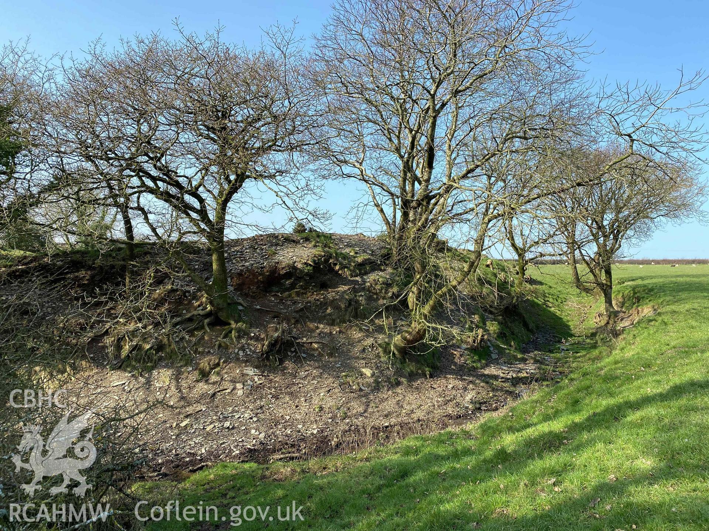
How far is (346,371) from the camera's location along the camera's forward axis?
11.6 metres

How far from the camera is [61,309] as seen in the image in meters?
12.0

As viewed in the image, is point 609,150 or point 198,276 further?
point 609,150

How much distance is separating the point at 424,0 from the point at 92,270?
13253 millimetres

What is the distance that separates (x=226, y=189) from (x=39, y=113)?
5.07m

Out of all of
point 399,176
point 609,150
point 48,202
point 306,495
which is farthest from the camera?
point 609,150

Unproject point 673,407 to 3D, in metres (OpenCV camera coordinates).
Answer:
(5.08, 2.26, 6.42)

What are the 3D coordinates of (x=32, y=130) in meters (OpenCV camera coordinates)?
(-8.24, -3.46, 10.31)

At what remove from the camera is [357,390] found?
11055 mm

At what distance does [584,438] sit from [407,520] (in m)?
3.08

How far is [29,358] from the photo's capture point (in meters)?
5.46

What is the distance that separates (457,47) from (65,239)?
1191cm

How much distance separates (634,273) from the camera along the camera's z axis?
33.4 meters

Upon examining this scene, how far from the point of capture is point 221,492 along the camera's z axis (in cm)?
693

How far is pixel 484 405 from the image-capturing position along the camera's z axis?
1104 centimetres

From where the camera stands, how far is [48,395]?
519cm

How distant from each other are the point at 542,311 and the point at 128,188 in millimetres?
19676

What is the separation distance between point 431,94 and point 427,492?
393 inches

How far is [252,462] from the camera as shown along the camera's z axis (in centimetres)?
824

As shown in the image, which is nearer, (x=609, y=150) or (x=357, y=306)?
(x=357, y=306)

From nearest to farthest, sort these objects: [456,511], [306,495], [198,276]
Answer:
[456,511]
[306,495]
[198,276]

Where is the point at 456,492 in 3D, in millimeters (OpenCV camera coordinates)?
(1460, 3267, 5781)

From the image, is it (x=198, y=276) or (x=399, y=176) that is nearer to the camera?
(x=198, y=276)
